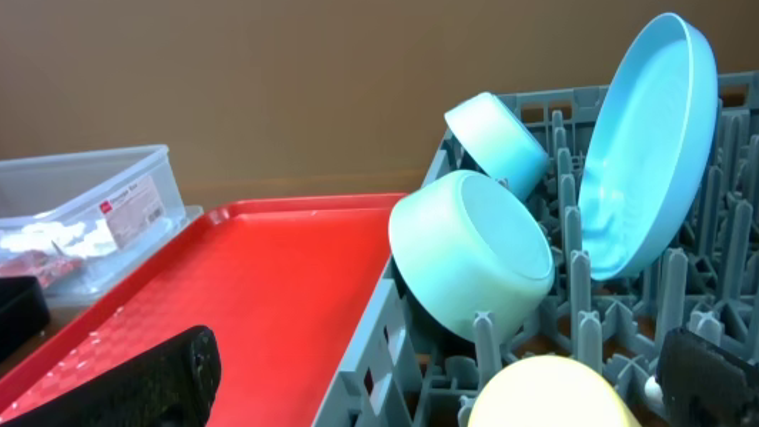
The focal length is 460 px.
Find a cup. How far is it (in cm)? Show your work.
Position in the image: (505, 150)
Endpoints: (464, 101), (535, 184)
Apparent span = sqrt((535 - 464)^2 + (184 - 101)^2) = 109 px
Actual span ≈ 10.3 cm
Distance = focal length * actual span / apparent span = 460 * 10.3 / 109 = 43.5 cm
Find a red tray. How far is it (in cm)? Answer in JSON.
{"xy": [267, 272], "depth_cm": 47.1}
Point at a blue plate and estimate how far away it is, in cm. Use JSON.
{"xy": [651, 140], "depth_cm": 34.2}
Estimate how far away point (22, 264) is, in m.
0.450
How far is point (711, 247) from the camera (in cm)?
37.2
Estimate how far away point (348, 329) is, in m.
0.376
